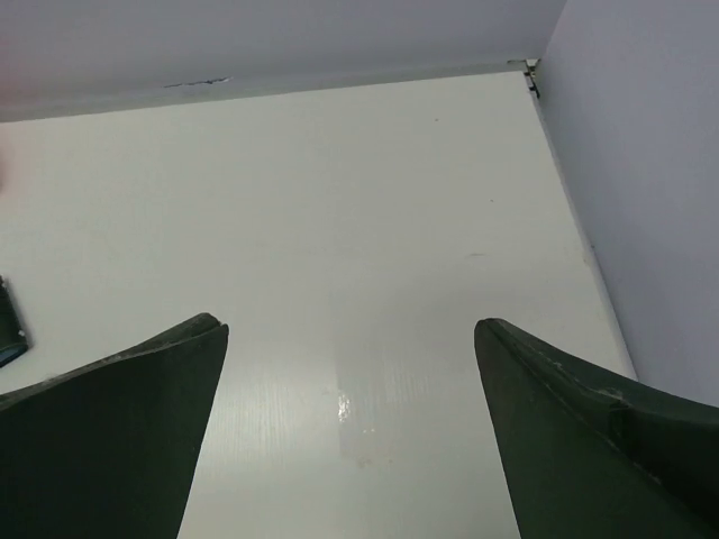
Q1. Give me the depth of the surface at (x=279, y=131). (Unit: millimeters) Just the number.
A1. 600

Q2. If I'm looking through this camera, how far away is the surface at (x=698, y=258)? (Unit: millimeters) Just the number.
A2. 396

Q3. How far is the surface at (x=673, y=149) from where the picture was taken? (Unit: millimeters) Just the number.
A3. 413

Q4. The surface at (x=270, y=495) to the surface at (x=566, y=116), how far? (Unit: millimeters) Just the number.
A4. 591

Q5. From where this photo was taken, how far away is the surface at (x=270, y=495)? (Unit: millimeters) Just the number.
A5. 421

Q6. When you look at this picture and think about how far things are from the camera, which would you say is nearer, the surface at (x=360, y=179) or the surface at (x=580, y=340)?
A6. surface at (x=580, y=340)

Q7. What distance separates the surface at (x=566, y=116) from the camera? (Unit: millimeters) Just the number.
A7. 592

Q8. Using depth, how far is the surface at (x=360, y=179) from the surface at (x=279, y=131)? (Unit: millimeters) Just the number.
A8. 136

